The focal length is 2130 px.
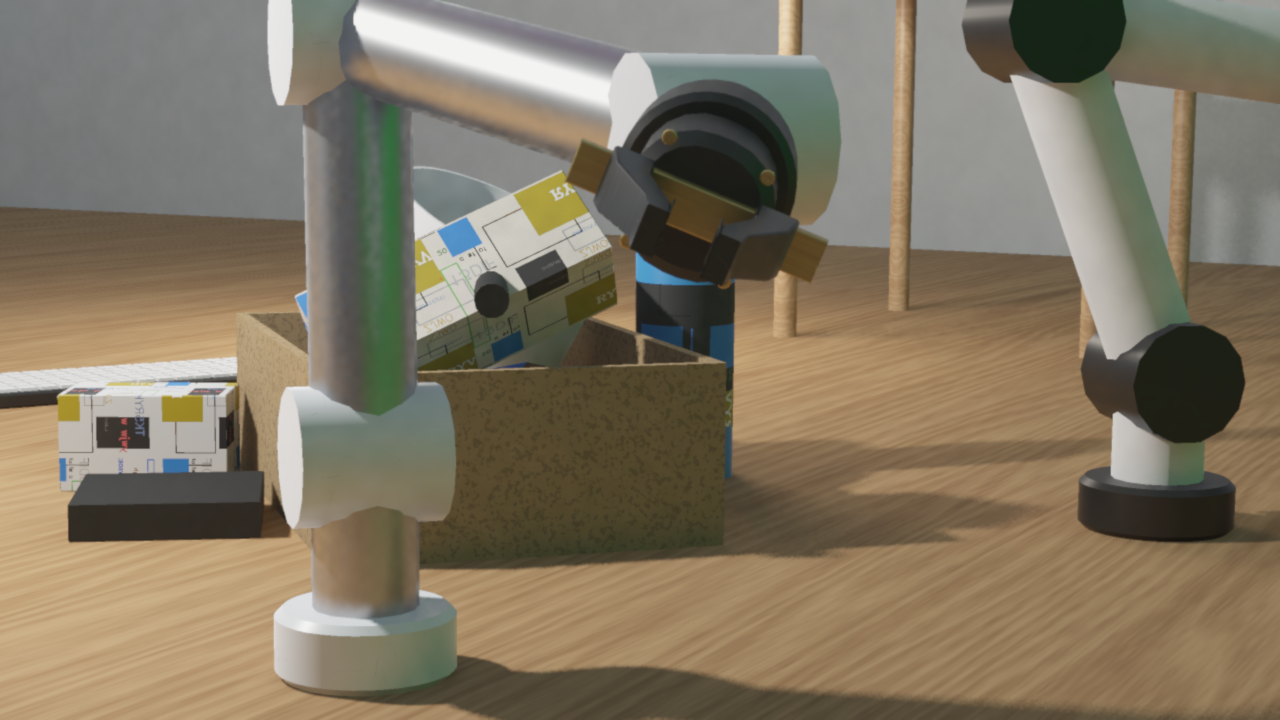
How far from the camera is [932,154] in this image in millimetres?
4051

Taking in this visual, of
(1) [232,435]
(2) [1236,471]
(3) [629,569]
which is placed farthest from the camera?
(2) [1236,471]

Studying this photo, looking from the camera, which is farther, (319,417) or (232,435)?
(232,435)

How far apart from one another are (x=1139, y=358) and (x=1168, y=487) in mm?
92

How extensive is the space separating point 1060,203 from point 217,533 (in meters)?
0.596

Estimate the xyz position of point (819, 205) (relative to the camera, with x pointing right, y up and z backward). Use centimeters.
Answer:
(7.2, 6.2, -84.9)

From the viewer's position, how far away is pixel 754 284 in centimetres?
329.0

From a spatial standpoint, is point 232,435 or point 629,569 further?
point 232,435

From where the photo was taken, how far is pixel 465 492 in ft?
4.363

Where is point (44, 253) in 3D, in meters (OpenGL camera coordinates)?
(-1.047, 0.187, -3.748)

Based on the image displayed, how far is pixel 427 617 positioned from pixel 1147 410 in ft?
1.878

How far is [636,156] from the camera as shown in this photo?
67.7 cm

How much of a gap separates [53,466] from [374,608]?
0.688 meters

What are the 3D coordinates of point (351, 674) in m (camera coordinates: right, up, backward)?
(-0.139, -0.152, -1.030)

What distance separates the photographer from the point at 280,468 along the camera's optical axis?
107.7 centimetres

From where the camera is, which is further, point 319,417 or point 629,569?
point 629,569

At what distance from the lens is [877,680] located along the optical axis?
1.074 m

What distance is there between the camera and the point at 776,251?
0.663 meters

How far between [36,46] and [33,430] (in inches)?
136.83

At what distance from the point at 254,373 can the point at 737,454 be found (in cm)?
40.8

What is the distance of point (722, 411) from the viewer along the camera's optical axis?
1379 mm

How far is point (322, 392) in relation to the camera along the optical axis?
104.2 centimetres

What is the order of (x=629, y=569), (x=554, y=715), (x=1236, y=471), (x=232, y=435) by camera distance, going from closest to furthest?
(x=554, y=715)
(x=629, y=569)
(x=232, y=435)
(x=1236, y=471)
